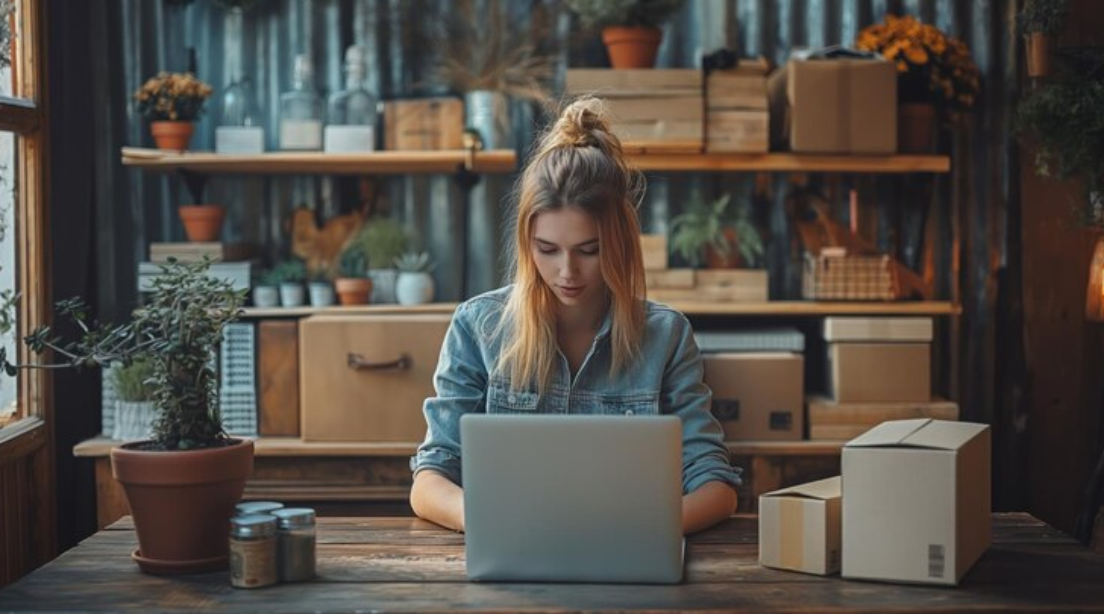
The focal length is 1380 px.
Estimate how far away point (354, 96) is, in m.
3.79
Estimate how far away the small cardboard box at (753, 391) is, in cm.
359.6
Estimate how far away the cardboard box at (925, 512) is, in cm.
182.3
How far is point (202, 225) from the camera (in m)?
3.81
